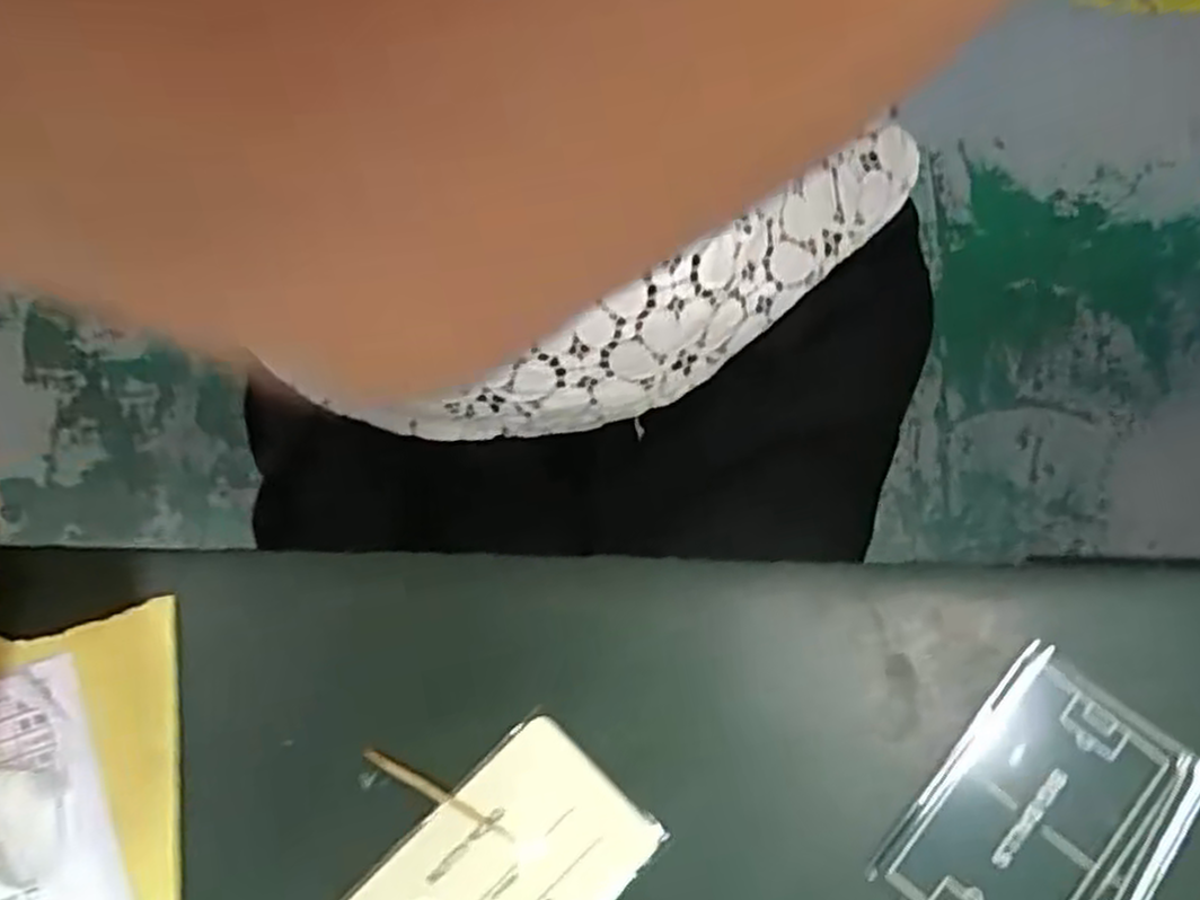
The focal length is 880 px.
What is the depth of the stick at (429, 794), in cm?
26.4
